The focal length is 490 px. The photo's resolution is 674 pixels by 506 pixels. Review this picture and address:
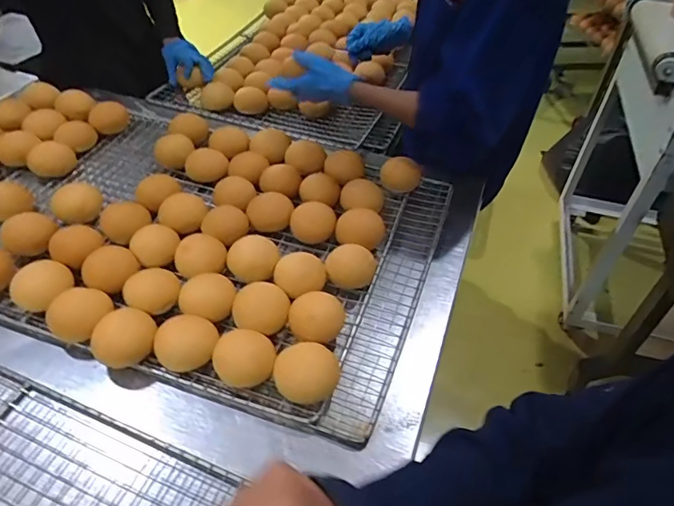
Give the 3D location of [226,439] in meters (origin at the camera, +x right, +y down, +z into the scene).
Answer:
(-0.132, 0.221, 0.579)

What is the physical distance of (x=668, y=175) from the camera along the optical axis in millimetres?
1111

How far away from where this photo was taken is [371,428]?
1.907ft

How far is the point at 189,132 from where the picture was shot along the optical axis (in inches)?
39.65

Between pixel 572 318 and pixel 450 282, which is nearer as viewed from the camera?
pixel 450 282

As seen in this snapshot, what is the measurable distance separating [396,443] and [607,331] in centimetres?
129.2

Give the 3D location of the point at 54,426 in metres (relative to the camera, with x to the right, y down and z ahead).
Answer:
(-0.339, 0.208, 0.586)

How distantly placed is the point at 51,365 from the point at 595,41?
2.31m

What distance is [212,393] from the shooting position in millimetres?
611

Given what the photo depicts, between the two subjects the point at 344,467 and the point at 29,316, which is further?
the point at 29,316

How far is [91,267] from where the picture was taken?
706mm

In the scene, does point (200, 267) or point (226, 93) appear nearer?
point (200, 267)

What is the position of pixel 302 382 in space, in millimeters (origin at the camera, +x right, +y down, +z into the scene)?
(-41, 157, 591)

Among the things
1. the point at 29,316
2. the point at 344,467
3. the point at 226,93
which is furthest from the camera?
the point at 226,93

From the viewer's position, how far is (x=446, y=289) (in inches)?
29.59

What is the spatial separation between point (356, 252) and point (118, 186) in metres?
0.50

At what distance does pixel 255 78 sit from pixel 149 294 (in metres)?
0.66

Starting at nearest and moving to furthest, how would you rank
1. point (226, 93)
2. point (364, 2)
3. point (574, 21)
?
point (226, 93)
point (364, 2)
point (574, 21)

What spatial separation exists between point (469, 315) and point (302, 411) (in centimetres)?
114.4

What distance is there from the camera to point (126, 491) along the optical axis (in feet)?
1.77

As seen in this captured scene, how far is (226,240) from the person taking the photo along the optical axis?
0.79 metres

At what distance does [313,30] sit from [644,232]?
1452mm

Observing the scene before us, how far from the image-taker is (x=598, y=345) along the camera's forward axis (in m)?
1.62
